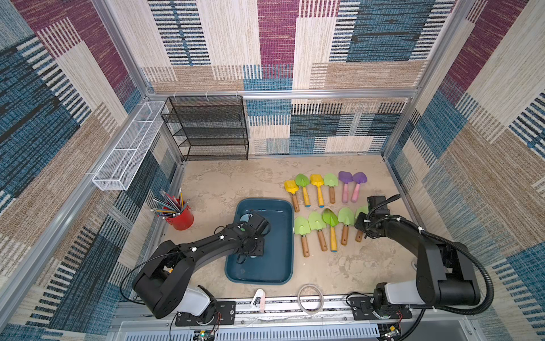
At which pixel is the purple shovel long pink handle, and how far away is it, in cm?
(346, 177), 111.2 cm
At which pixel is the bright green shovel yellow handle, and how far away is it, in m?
(329, 216), 0.962 m
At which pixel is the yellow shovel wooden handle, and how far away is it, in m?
(291, 186), 1.072 m
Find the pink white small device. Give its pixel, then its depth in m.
(258, 300), 0.763 m
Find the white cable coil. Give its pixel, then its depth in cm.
(310, 313), 74.1 cm
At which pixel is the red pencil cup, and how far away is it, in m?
(183, 221), 0.954 m
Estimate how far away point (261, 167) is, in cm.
118.4
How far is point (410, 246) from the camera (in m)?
0.548
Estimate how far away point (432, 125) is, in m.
0.900
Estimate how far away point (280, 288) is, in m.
0.794
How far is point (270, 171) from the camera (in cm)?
116.2
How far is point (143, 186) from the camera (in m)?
0.927
